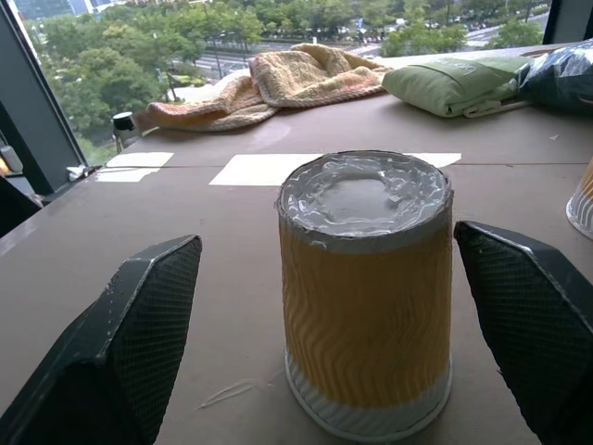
how much farther is pixel (75, 237) compared to pixel (567, 322)
Tell me briefly. Measured from the camera, pixel (75, 237) sits behind pixel (567, 322) by 21.6 cm.
Find the distance between pixel (480, 133) and the camera. Tell me briefly. Seen from the camera, pixel (480, 133) lies at a depth of 33.8 cm.
Which is closer to the camera if you compare pixel (265, 418) and pixel (388, 166)? Tell me briefly. Of pixel (265, 418) and pixel (388, 166), the shallower in depth is pixel (388, 166).
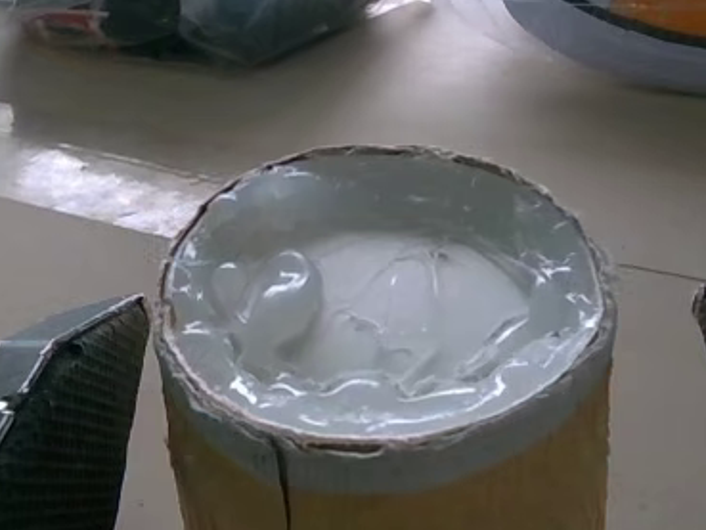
Find the distance between pixel (245, 293) and the camera. Tell me briefly. Seen from the camera, pixel (245, 293) lies at a depth of 8.9 cm.
Which is closer to the camera if you compare pixel (379, 372) and pixel (41, 0)? Tell me briefly. Of pixel (379, 372) and pixel (41, 0), the shallower in depth is pixel (379, 372).
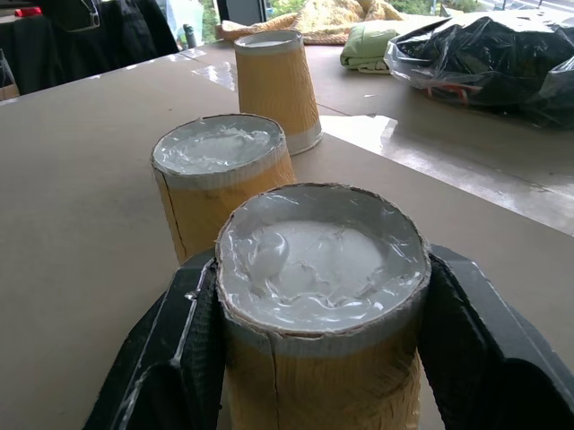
Find the distance between pixel (279, 328) and the camera. Tell me briefly. Seen from the camera, pixel (279, 328) lies at a depth of 7.0 cm.
Which is closer to the camera if you compare pixel (442, 290) and pixel (56, 197)? Tell me briefly. Of pixel (442, 290) and pixel (56, 197), the shallower in depth is pixel (442, 290).
